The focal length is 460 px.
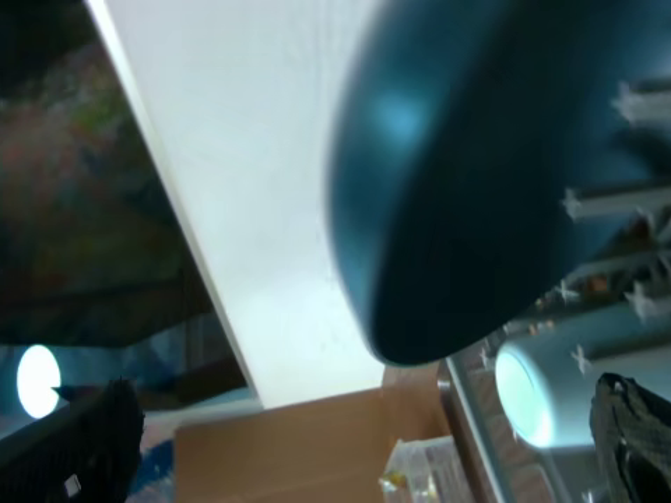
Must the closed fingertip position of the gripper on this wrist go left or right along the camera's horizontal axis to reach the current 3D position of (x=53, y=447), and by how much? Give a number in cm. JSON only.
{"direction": "left", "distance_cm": 4.8}

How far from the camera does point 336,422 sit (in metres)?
1.31

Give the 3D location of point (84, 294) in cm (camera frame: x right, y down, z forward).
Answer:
(-49.2, 8.4, 91.1)

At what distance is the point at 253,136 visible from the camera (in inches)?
22.55

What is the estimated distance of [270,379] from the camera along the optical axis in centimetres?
118.7

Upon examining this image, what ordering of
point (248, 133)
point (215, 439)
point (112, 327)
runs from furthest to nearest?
point (215, 439) > point (112, 327) > point (248, 133)

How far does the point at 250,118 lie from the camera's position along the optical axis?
0.55 meters

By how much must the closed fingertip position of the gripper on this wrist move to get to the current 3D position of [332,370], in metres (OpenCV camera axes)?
(-0.012, 0.282, 1.108)

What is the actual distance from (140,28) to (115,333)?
74.6cm

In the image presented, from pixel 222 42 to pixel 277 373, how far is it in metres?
0.87

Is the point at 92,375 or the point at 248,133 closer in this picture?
the point at 248,133

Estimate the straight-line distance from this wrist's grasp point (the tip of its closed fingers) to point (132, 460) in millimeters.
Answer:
47

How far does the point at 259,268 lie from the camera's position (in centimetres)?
79.8

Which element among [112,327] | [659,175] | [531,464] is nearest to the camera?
[659,175]

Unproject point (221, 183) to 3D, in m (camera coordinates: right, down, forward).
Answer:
(-0.155, -0.093, 0.627)

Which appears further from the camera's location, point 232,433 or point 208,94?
point 232,433

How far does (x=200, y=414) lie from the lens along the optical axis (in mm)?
1341

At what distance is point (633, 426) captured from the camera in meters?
0.08

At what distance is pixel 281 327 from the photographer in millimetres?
978

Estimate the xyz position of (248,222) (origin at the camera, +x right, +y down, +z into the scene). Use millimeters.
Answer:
(-132, -43, 698)

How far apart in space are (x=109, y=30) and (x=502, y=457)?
51.9 cm

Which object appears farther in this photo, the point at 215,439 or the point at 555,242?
the point at 215,439

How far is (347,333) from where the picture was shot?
3.430 ft

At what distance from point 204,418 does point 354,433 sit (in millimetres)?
437

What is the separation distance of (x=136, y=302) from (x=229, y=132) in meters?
0.51

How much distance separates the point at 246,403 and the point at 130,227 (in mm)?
751

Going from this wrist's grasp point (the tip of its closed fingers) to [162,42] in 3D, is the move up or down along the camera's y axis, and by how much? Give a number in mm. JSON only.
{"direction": "up", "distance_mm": 246}
